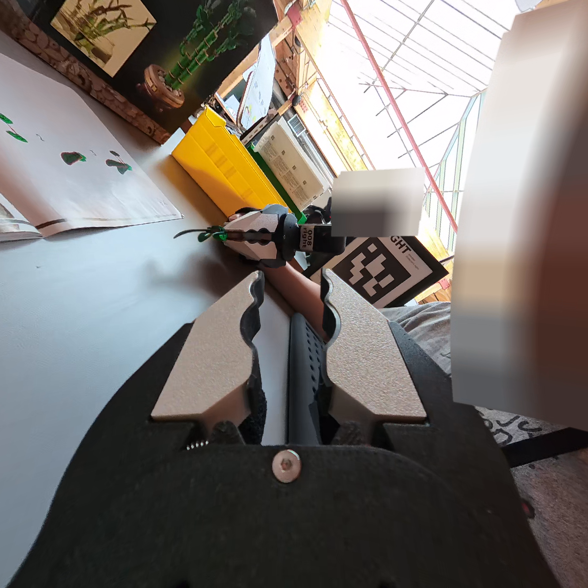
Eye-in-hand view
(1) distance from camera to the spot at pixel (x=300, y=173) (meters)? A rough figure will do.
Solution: It's about 0.79 meters away.
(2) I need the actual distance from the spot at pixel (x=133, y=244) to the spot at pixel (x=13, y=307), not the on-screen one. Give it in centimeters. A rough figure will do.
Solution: Roughly 11 centimeters.
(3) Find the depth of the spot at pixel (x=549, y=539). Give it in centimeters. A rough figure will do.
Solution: I'd say 18 centimeters.
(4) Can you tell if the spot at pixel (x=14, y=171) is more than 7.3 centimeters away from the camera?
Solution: Yes
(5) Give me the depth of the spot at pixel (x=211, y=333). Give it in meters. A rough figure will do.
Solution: The camera is 0.09 meters from the spot at pixel (x=211, y=333).
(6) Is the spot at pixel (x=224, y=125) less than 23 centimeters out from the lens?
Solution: No
